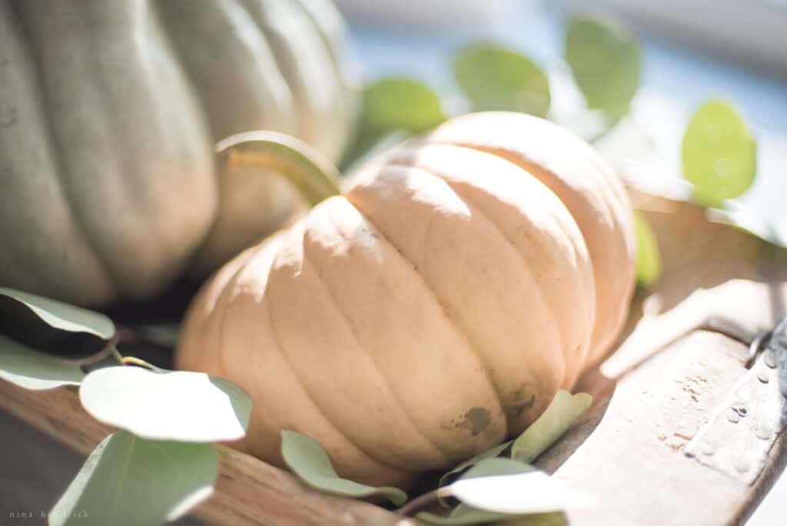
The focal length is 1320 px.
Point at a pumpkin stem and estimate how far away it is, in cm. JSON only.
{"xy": [282, 161], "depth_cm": 38.0}
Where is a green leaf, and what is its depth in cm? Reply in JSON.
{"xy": [166, 404], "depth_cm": 31.3}
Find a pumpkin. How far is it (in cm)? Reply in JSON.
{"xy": [425, 298], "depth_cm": 33.0}
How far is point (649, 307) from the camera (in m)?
0.408
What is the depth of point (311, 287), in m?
0.336
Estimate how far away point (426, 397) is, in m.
0.331
